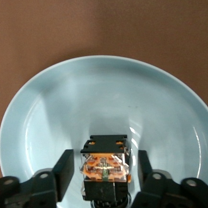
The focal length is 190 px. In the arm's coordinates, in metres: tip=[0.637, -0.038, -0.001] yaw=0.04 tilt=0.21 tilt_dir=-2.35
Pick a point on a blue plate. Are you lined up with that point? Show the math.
Blue plate: at (34, 117)
Going straight down, the gripper lands at: (105, 165)
Offset right in the picture ≈ -0.058 m
Offset up in the picture ≈ 0.045 m
Picture right, in the arm's axes = (cos(yaw), sin(yaw)) = (cos(0.04), sin(0.04)) = (0.999, 0.040)
Picture up, in the arm's axes = (-sin(yaw), cos(yaw)) = (-0.040, 0.999)
Move = offset right × picture right + offset up × picture up = -0.058 × (0.999, 0.040) + 0.045 × (-0.040, 0.999) = (-0.060, 0.043) m
New position = tip + move = (0.637, -0.038) + (-0.060, 0.043) = (0.577, 0.005) m
Distance to move = √((-0.060)² + 0.043²) = 0.074 m
Lined up (within 0.02 m)? 0.074 ≥ 0.02, so no
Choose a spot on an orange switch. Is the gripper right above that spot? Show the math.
Orange switch: at (104, 165)
Going straight down, the gripper lands at: (105, 165)
Offset right in the picture ≈ 0.007 m
Offset up in the picture ≈ 0.020 m
Picture right, in the arm's axes = (cos(yaw), sin(yaw)) = (cos(0.04), sin(0.04)) = (0.999, 0.040)
Picture up, in the arm's axes = (-sin(yaw), cos(yaw)) = (-0.040, 0.999)
Move = offset right × picture right + offset up × picture up = 0.007 × (0.999, 0.040) + 0.020 × (-0.040, 0.999) = (0.006, 0.020) m
New position = tip + move = (0.637, -0.038) + (0.006, 0.020) = (0.643, -0.018) m
Distance to move = √(0.006² + 0.020²) = 0.021 m
Lined up (within 0.02 m)? 0.021 ≥ 0.02, so no
